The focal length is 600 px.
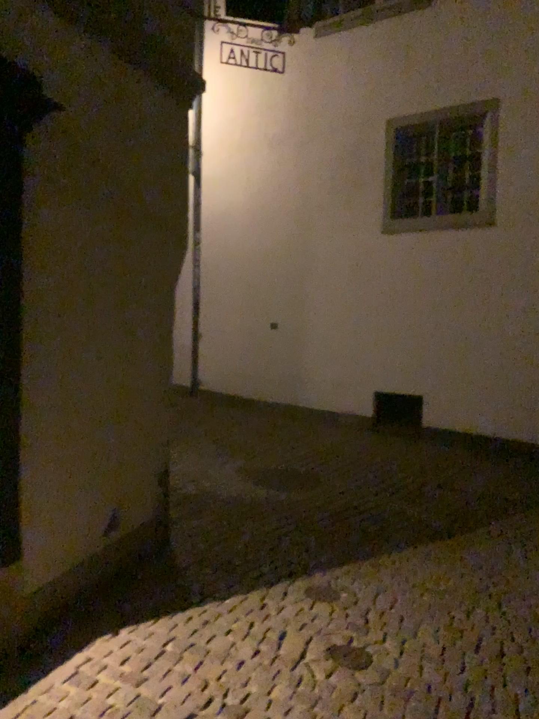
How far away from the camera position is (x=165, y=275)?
12.0 feet

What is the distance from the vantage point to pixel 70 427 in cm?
291

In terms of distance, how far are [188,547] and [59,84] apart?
2648 millimetres

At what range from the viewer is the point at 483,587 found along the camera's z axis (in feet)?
11.2

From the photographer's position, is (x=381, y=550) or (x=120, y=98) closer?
(x=120, y=98)

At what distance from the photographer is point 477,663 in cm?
270

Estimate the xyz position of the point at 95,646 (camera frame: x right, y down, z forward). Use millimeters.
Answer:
(-750, 1276, 2623)

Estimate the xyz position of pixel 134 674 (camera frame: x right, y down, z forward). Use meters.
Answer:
(-0.54, 1.30, 2.45)

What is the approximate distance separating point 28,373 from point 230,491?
97.3 inches

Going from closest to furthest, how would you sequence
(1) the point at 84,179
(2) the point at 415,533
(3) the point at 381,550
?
(1) the point at 84,179, (3) the point at 381,550, (2) the point at 415,533

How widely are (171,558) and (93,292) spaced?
1.64m

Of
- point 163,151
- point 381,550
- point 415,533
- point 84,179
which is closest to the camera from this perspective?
point 84,179

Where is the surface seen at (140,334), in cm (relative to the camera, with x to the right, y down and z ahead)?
(-74, -10, 350)

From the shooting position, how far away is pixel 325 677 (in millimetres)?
2510

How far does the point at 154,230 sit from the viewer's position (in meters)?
3.56

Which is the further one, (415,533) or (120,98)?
(415,533)

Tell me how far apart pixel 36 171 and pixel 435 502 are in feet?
12.2

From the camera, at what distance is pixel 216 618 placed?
2941mm

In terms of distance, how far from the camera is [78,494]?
299cm

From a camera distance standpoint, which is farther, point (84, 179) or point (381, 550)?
point (381, 550)

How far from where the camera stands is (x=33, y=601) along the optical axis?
2717mm

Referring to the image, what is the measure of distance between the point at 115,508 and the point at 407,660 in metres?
1.66

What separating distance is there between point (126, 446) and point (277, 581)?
1131 mm
